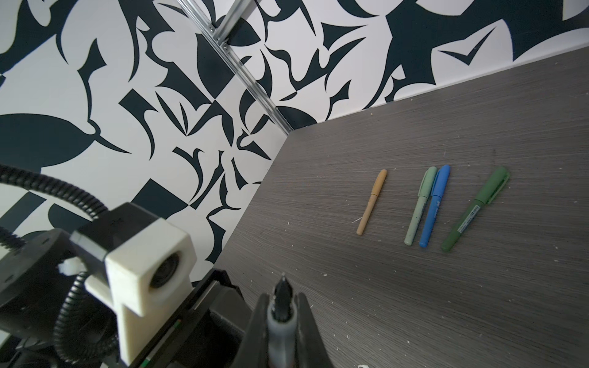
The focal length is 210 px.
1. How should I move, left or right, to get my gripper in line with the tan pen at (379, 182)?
Right.
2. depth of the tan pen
Roughly 41.0 cm.
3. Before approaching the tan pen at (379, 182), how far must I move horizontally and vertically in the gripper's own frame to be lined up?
Right by 20.0 cm, down by 9.0 cm.
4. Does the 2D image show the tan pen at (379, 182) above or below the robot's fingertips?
Above.
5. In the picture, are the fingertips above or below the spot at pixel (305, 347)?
Above.
